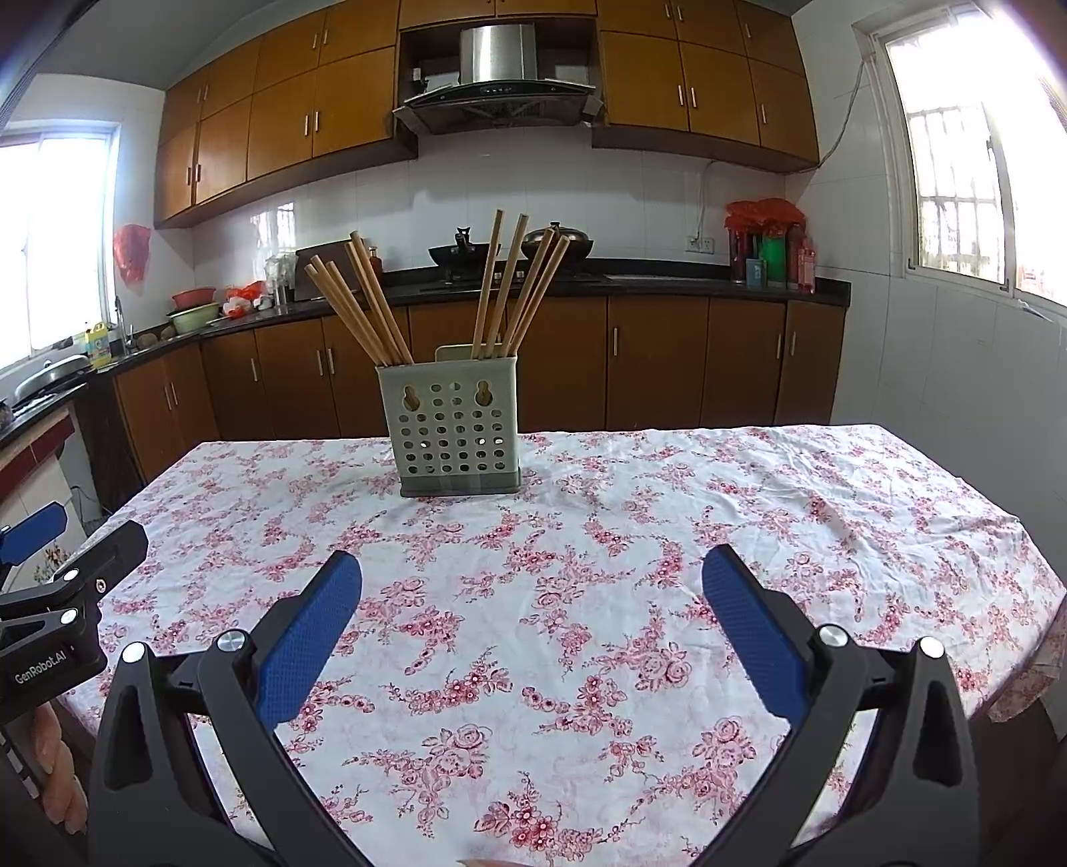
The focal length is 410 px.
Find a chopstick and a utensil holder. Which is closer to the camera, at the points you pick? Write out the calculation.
Chopstick: pixel (498, 311), depth ≈ 33.0 cm
Utensil holder: pixel (450, 411), depth ≈ 37.3 cm
Compare the depths: 33.0 < 37.3
Closer: chopstick
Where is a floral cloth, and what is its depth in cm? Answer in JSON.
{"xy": [535, 687], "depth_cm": 20.7}
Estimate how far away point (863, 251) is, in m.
1.194
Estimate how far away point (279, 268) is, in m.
1.735
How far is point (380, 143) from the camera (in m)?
1.339
